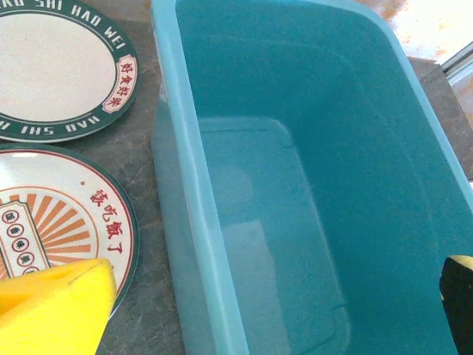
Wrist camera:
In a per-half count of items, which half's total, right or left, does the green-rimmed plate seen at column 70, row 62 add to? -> left
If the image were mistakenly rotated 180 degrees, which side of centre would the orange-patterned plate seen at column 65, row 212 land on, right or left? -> right
